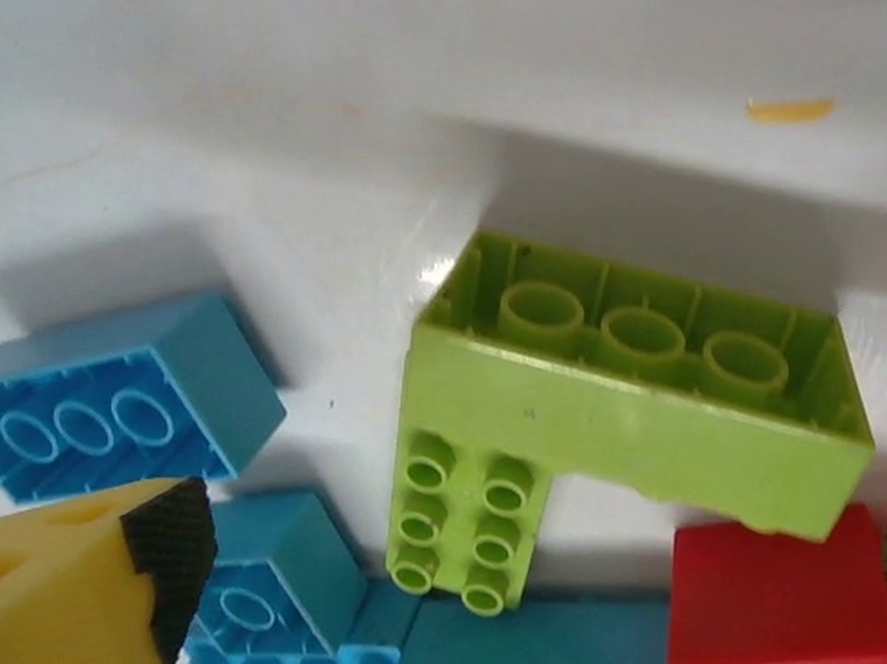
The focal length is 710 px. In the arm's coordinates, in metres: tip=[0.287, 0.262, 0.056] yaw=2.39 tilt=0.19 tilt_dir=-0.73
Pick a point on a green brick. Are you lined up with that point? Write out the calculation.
Green brick: pixel (679, 390)
Spot straight below the gripper: (562, 463)
Offset right in the picture ≈ 0.016 m
Offset up in the picture ≈ 0.015 m
Picture right, in the arm's axes = (cos(yaw), sin(yaw)) = (cos(2.39), sin(2.39)) = (-0.731, 0.683)
Picture up, in the arm's axes = (-sin(yaw), cos(yaw)) = (-0.683, -0.731)
Move = offset right × picture right + offset up × picture up = 0.016 × (-0.731, 0.683) + 0.015 × (-0.683, -0.731) = (-0.022, 0.000) m
New position = tip + move = (0.287, 0.262) + (-0.022, 0.000) = (0.265, 0.262) m
Distance to move = √((-0.022)² + 0.000²) = 0.022 m
Lined up (within 0.02 m)? 0.022 ≥ 0.02, so no
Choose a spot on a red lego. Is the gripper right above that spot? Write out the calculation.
Red lego: pixel (776, 614)
Spot straight below the gripper: (562, 463)
Offset right in the picture ≈ 0.037 m
Offset up in the picture ≈ -0.038 m
Picture right, in the arm's axes = (cos(yaw), sin(yaw)) = (cos(2.39), sin(2.39)) = (-0.731, 0.683)
Picture up, in the arm's axes = (-sin(yaw), cos(yaw)) = (-0.683, -0.731)
Move = offset right × picture right + offset up × picture up = 0.037 × (-0.731, 0.683) + (-0.038) × (-0.683, -0.731) = (-0.001, 0.053) m
New position = tip + move = (0.287, 0.262) + (-0.001, 0.053) = (0.286, 0.315) m
Distance to move = √((-0.001)² + 0.053²) = 0.053 m
Lined up (within 0.02 m)? 0.053 ≥ 0.02, so no
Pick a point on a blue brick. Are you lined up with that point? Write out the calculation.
Blue brick: pixel (153, 390)
Spot straight below the gripper: (562, 463)
Offset right in the picture ≈ -0.079 m
Offset up in the picture ≈ -0.007 m (measured in the arm's xy plane; from this camera angle, the point appears above the landing spot)
Picture right, in the arm's axes = (cos(yaw), sin(yaw)) = (cos(2.39), sin(2.39)) = (-0.731, 0.683)
Picture up, in the arm's axes = (-sin(yaw), cos(yaw)) = (-0.683, -0.731)
Move = offset right × picture right + offset up × picture up = -0.079 × (-0.731, 0.683) + (-0.007) × (-0.683, -0.731) = (0.063, -0.049) m
New position = tip + move = (0.287, 0.262) + (0.063, -0.049) = (0.350, 0.213) m
Distance to move = √(0.063² + (-0.049)²) = 0.080 m
Lined up (within 0.02 m)? 0.080 ≥ 0.02, so no
